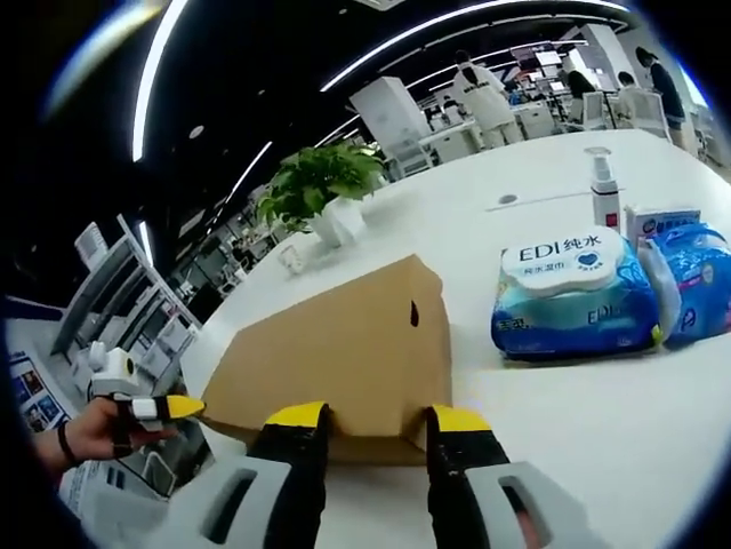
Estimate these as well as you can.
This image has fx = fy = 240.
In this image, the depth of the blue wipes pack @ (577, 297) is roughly 12.0 cm.
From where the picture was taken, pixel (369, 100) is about 401.7 cm away.
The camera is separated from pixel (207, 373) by 55.9 cm.
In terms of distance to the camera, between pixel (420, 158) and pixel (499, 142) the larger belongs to pixel (420, 158).
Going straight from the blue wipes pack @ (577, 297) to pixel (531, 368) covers 7.1 cm.
